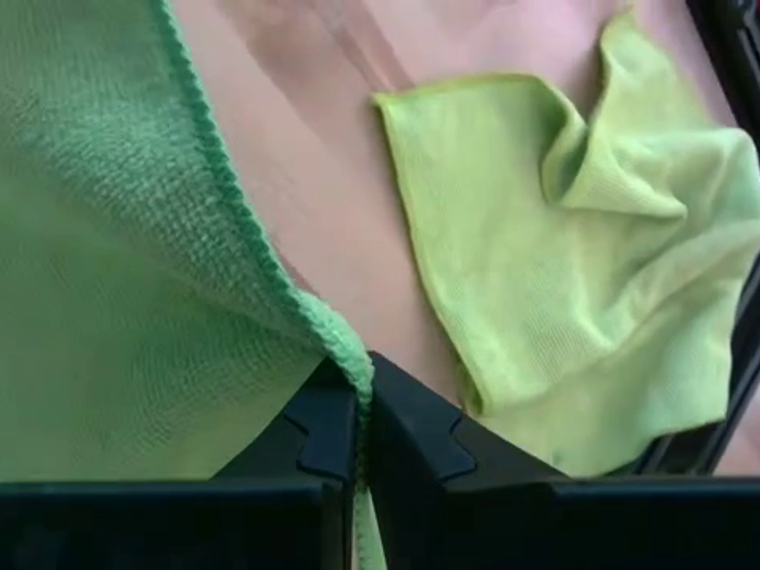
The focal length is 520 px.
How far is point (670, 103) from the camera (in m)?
0.31
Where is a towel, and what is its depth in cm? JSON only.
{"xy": [73, 333], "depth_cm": 15.7}
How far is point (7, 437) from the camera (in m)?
0.15
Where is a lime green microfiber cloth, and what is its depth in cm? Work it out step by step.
Location: (591, 220)
Opposite edges: (543, 83), (662, 432)
Apparent span = sqrt((662 - 543)**2 + (432 - 83)**2) = 369 px
Real span ~ 19.5 cm
Depth = focal length * real span / apparent span = 520 * 19.5 / 369 = 27.5 cm
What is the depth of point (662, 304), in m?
0.30
